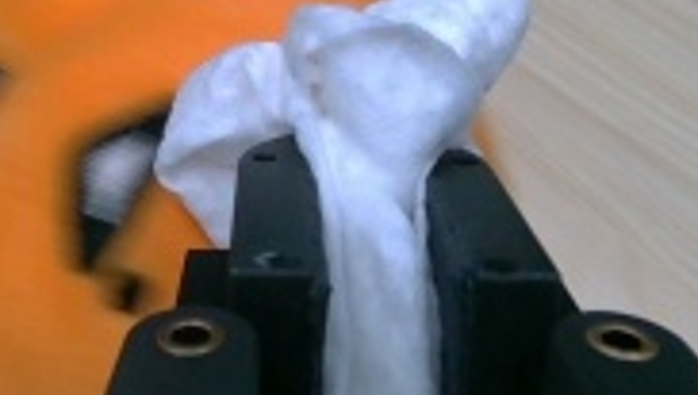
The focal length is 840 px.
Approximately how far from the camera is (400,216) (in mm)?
91

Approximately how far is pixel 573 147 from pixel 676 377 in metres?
0.190

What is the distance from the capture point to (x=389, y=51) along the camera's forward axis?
99 mm

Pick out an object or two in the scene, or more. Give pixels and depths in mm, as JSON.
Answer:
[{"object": "white wipe", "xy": [373, 90], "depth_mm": 97}]

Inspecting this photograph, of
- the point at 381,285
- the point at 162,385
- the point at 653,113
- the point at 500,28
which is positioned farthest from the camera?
the point at 653,113

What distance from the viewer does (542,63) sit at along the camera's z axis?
27.3 centimetres

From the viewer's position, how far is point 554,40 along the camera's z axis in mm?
281

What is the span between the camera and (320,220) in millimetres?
83

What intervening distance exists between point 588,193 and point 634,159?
0.021 m

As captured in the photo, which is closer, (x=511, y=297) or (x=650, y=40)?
(x=511, y=297)

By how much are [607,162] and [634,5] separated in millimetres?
80

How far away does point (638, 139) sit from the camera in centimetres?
25.4

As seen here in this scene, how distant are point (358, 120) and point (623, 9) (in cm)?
22.7

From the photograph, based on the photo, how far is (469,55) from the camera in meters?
0.104

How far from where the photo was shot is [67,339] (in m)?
0.103

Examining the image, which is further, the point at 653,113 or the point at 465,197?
the point at 653,113

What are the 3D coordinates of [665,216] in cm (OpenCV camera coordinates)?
(8.5, 0.5, 23.5)

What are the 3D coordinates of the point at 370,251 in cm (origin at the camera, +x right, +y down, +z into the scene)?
(0.2, 0.5, 8.8)
